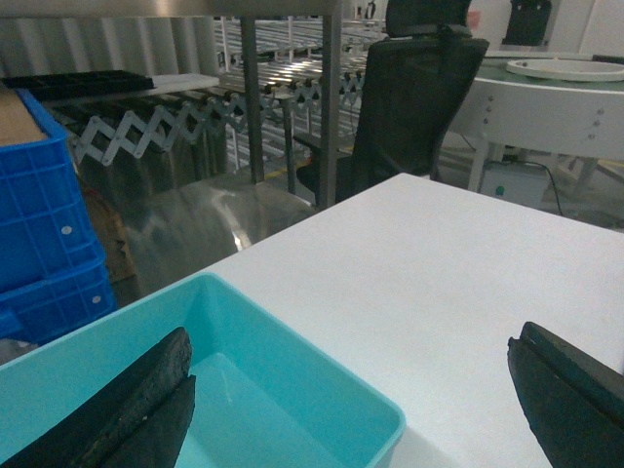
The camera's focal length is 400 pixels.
- Before grasping the blue box at (322, 371), what lateral and vertical alignment move is needed?
A: 8 mm left, 162 mm up
B: 8 mm left, 162 mm down
- B: 8 mm left, 162 mm down
- I need the approach-axis distance from the fingertips to the blue box at (322, 371).
A: 130 mm
B: 206 mm
- A: 130 mm
